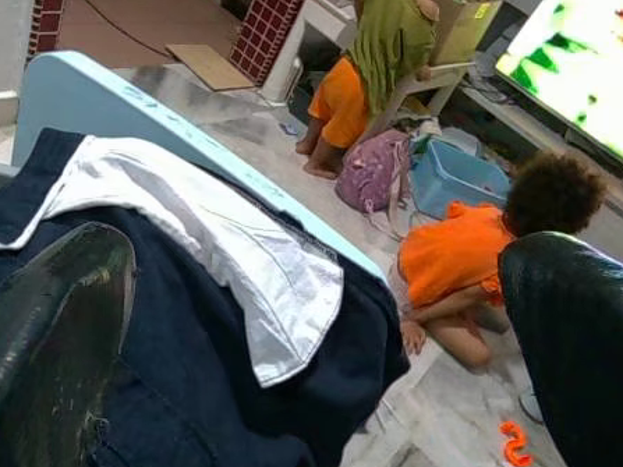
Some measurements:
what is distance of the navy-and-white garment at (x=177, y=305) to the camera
333 mm
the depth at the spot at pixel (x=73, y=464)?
76 mm
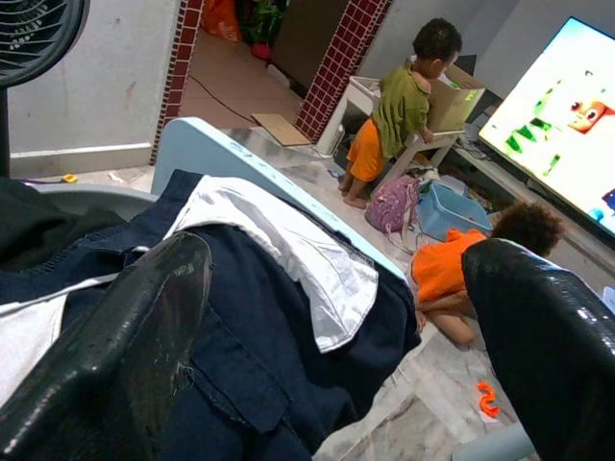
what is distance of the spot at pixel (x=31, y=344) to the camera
224 mm
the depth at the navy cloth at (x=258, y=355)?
292 mm
